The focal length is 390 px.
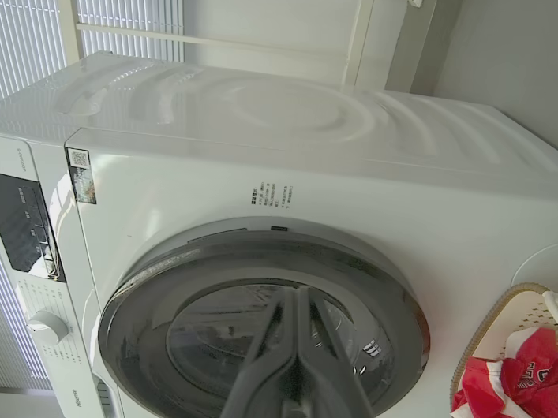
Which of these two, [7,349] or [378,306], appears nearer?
[378,306]

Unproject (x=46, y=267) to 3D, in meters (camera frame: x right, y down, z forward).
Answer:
(-0.320, 0.081, 0.532)

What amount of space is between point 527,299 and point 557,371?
0.319ft

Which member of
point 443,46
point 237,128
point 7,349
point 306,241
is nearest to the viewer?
point 306,241

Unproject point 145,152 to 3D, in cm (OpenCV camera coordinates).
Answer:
(-14.9, -6.3, 44.1)

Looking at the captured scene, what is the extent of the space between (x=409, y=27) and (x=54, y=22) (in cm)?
110.8

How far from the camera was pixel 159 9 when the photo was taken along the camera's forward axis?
1260 mm

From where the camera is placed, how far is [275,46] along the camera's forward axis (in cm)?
127.4

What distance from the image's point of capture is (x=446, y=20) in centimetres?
106.9

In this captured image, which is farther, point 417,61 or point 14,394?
point 14,394

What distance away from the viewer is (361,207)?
46.8 cm

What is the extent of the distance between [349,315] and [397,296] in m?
0.074

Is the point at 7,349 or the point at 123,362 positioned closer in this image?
the point at 123,362

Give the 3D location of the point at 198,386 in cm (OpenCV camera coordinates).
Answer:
(-13.7, 30.1, 64.3)

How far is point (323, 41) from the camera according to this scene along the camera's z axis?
1275 mm

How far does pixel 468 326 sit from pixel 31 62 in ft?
4.933

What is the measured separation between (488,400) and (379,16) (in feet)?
3.667

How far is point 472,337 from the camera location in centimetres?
58.5

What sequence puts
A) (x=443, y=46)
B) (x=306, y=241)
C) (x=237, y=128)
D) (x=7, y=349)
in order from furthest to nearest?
1. (x=7, y=349)
2. (x=443, y=46)
3. (x=237, y=128)
4. (x=306, y=241)

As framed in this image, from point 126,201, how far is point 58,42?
1122mm

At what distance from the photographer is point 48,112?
0.504 meters

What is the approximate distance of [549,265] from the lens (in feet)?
1.674

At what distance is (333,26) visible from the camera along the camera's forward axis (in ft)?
4.107
